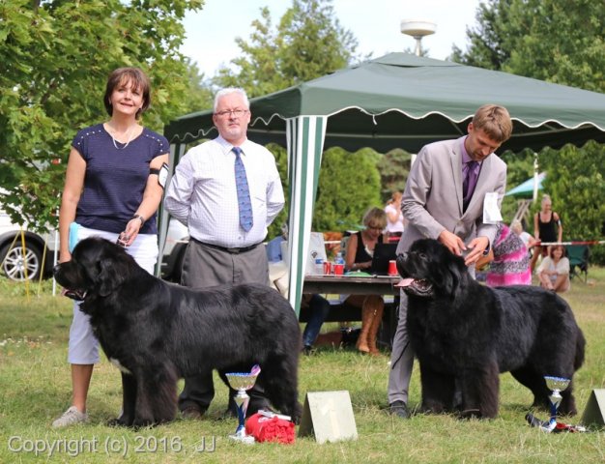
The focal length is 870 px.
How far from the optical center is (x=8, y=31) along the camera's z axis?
6590 millimetres

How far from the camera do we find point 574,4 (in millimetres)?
17984

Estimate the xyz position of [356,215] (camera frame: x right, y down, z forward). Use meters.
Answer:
(1.37, -0.43, 22.30)

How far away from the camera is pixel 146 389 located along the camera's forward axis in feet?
13.4

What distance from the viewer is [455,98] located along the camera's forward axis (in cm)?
789

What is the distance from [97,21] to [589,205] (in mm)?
16303

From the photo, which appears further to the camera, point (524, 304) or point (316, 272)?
point (316, 272)

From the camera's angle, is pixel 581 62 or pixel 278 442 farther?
pixel 581 62

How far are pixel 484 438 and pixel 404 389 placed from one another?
80 cm

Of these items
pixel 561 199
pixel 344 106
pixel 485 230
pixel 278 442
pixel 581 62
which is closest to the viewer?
pixel 278 442

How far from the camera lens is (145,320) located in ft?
13.4

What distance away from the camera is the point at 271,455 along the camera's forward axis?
378 cm

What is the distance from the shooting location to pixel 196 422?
448 cm

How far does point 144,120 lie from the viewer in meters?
8.38

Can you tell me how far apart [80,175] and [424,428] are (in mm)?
2163

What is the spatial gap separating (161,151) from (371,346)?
4.00 metres

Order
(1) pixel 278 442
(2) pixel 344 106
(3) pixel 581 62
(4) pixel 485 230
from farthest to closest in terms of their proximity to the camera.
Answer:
1. (3) pixel 581 62
2. (2) pixel 344 106
3. (4) pixel 485 230
4. (1) pixel 278 442

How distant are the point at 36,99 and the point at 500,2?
102 feet

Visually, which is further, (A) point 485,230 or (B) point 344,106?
(B) point 344,106

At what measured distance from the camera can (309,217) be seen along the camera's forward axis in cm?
731

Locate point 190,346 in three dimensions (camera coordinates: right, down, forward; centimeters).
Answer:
(-54, 55, 419)

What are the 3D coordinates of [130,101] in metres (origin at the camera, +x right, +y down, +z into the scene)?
(-0.85, -0.64, 4.30)

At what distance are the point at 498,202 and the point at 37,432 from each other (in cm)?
266
